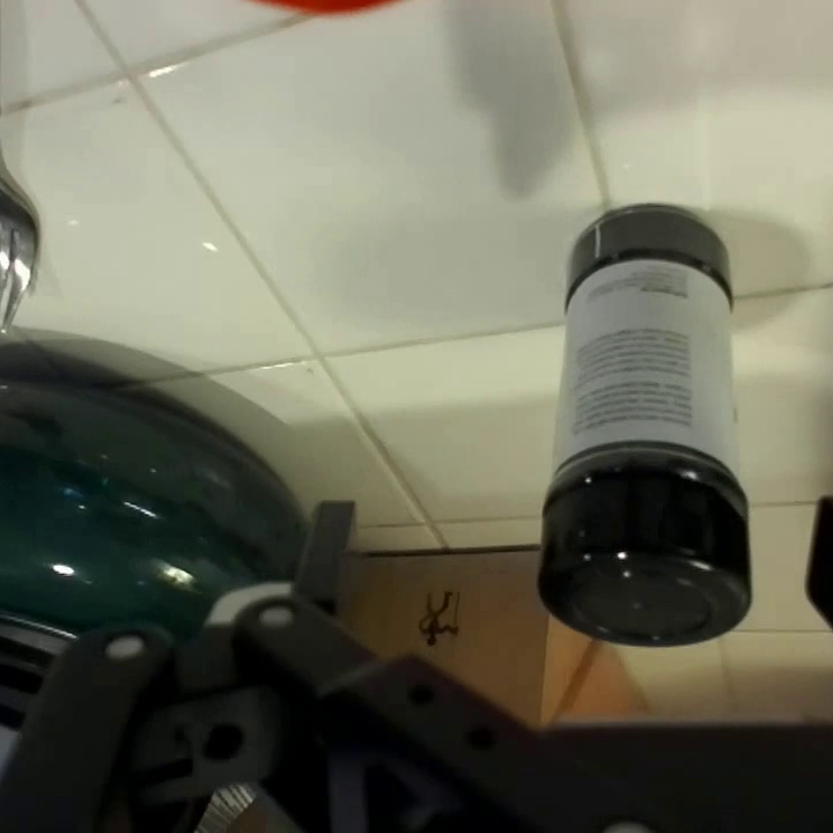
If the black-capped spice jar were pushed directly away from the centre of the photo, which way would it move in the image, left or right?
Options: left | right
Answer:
right
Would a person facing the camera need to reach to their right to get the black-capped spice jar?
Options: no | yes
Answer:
no
